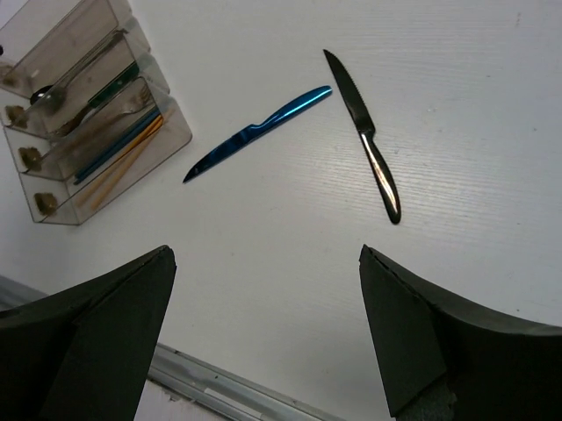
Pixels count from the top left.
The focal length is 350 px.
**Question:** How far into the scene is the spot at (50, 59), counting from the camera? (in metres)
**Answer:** Close to 0.548 m.

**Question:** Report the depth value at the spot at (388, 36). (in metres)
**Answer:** It's 0.376 m away.

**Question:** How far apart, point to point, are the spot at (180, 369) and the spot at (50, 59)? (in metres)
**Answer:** It comes to 0.523 m.

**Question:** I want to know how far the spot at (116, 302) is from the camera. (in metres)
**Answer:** Maybe 0.096 m.

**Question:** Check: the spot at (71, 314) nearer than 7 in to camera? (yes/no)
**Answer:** yes

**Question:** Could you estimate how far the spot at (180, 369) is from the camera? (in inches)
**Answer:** About 16.7 in from the camera.

